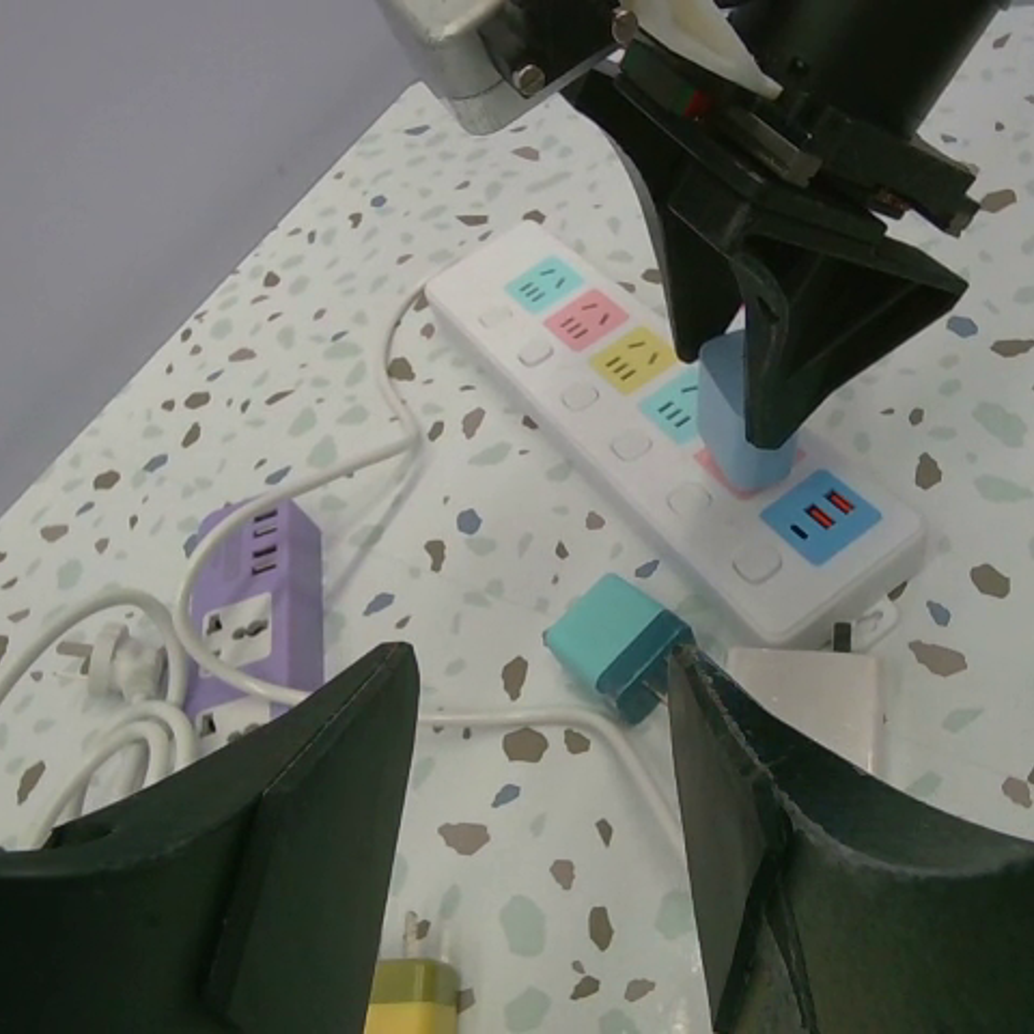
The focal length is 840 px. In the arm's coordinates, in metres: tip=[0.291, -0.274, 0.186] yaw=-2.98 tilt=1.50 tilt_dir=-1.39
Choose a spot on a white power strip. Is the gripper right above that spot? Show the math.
White power strip: pixel (800, 554)
Where the gripper would land: (705, 900)
Gap right in the image ≈ 0.052 m
Gap up in the image ≈ 0.111 m
Image right, in the arm's axes = (cos(yaw), sin(yaw)) = (cos(-2.98), sin(-2.98)) = (-0.987, -0.161)
Image up, in the arm's axes = (-sin(yaw), cos(yaw)) = (0.161, -0.987)
Move = gap right · image right + gap up · image up = 0.052 · (-0.987, -0.161) + 0.111 · (0.161, -0.987) = (-0.033, -0.118) m
Target = tip + move = (0.291, -0.274) + (-0.033, -0.118) = (0.258, -0.392) m
Distance to move = √((-0.033)² + (-0.118)²) = 0.123 m
Lined up (within 0.02 m)? 0.123 ≥ 0.02, so no
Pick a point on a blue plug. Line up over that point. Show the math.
Blue plug: pixel (612, 636)
Where the gripper would land: (705, 900)
Gap right in the image ≈ -0.022 m
Gap up in the image ≈ 0.090 m
Image right, in the arm's axes = (cos(yaw), sin(yaw)) = (cos(-2.98), sin(-2.98)) = (-0.987, -0.161)
Image up, in the arm's axes = (-sin(yaw), cos(yaw)) = (0.161, -0.987)
Move = gap right · image right + gap up · image up = -0.022 · (-0.987, -0.161) + 0.090 · (0.161, -0.987) = (0.036, -0.085) m
Target = tip + move = (0.291, -0.274) + (0.036, -0.085) = (0.327, -0.359) m
Distance to move = √(0.036² + (-0.085)²) = 0.092 m
Lined up before the move (within 0.02 m)? 0.092 ≥ 0.02, so no
